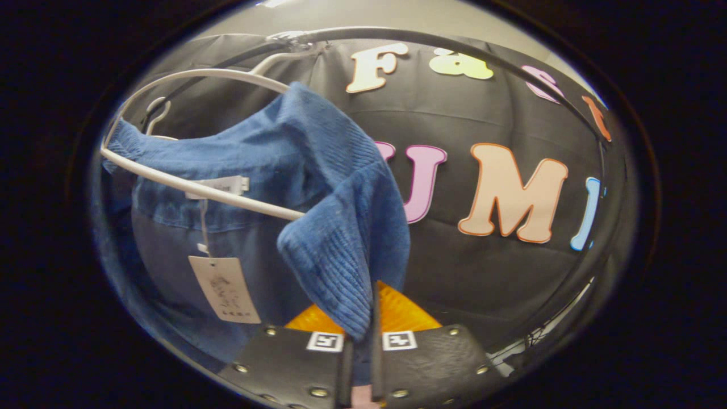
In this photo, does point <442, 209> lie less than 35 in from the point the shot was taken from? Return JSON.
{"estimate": true}
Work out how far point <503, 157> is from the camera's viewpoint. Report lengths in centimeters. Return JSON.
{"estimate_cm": 35.7}
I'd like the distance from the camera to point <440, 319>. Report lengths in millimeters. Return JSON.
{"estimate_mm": 540}
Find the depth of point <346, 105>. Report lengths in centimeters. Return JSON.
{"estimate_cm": 58.6}
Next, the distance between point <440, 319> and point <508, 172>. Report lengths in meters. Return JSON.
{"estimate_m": 0.635}
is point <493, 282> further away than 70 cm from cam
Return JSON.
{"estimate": false}
